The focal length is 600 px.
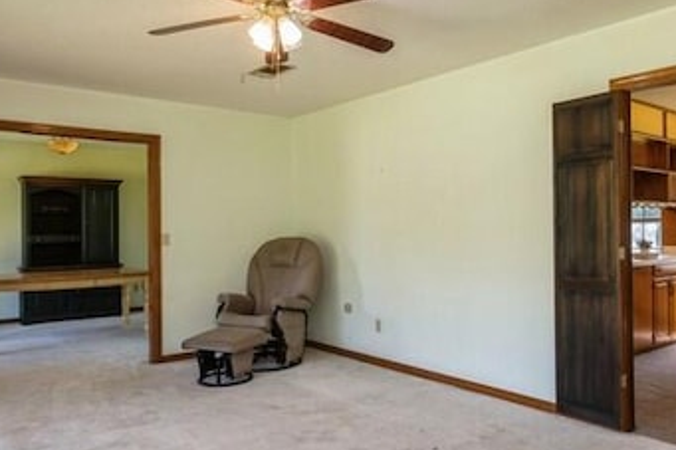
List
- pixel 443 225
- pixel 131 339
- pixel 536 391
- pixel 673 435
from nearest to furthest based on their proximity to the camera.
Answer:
pixel 673 435 → pixel 536 391 → pixel 443 225 → pixel 131 339

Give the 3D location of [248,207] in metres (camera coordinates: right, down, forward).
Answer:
(-0.88, -0.18, 6.11)

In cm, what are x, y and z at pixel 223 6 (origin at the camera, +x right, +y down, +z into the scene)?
(-61, -118, 330)

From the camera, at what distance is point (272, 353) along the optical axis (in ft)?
17.4

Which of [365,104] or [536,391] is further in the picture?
[365,104]

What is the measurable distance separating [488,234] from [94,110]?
11.4 feet

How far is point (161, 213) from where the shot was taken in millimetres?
5576

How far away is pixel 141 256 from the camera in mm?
9154

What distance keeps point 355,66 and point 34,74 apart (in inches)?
95.2

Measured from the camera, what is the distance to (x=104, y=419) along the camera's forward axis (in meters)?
3.92

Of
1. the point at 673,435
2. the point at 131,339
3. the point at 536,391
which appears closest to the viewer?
the point at 673,435

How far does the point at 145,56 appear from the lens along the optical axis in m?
4.16

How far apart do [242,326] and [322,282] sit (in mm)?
969

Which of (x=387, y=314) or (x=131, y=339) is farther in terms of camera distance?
(x=131, y=339)

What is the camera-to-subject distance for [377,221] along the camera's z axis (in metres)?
5.37

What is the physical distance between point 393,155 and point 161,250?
7.43 ft

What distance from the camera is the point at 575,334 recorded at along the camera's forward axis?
3609mm

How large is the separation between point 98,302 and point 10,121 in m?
3.97

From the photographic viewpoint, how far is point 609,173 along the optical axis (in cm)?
342

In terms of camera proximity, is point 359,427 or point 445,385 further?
point 445,385

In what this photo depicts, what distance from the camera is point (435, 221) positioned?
4.75 metres

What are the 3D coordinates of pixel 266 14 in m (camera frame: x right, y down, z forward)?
(-0.32, -0.96, 2.77)

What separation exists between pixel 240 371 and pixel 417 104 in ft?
8.45
